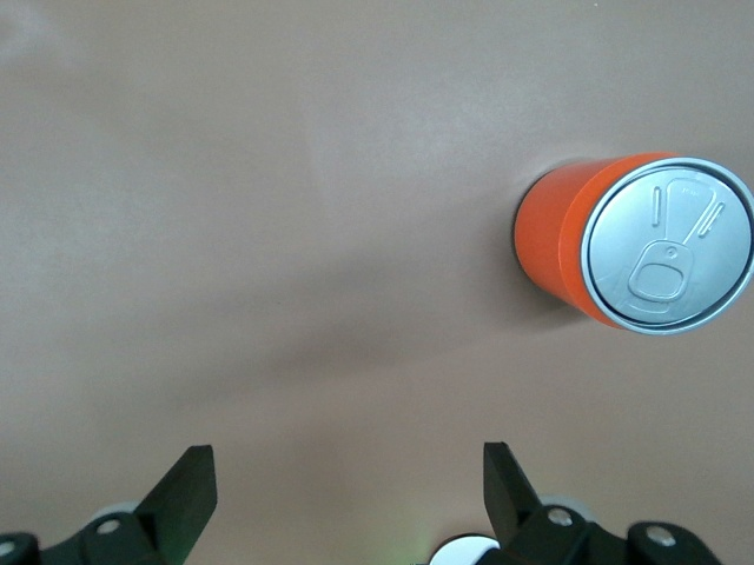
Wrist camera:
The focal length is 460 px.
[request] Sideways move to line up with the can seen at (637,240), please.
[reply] right 24.9 cm
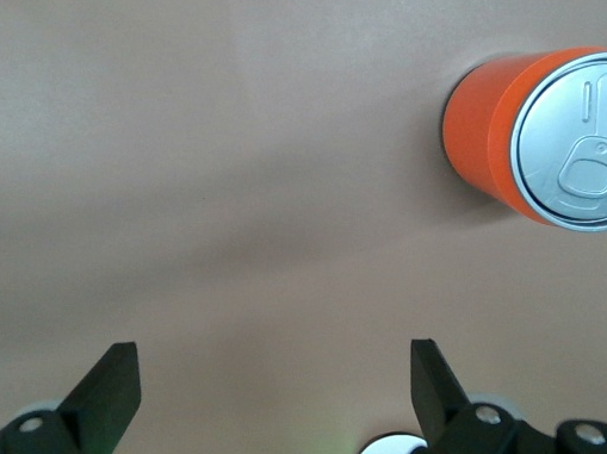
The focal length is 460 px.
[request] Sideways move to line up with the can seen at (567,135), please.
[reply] right 24.9 cm
